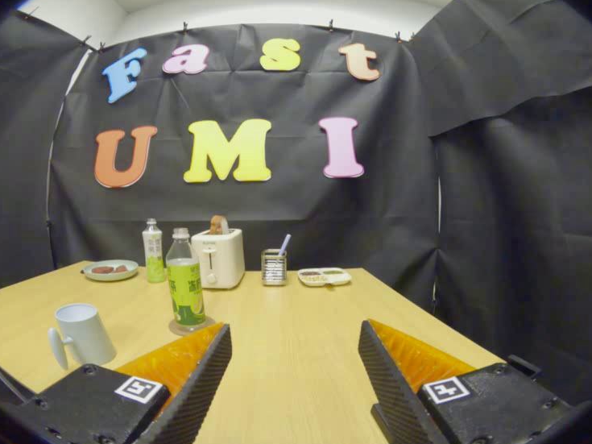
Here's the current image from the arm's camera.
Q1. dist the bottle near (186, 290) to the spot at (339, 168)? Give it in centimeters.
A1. About 78.2 centimeters

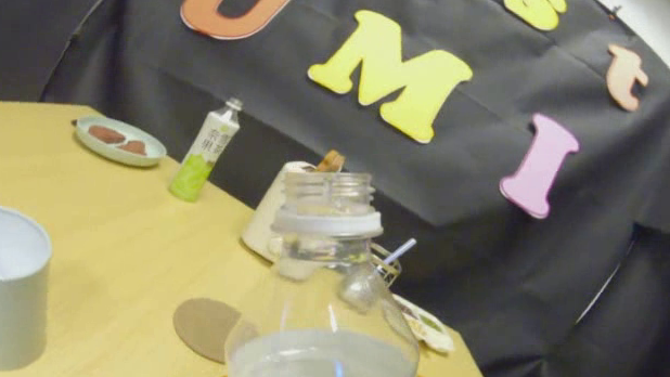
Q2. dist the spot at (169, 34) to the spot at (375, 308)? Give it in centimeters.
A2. About 96.2 centimeters

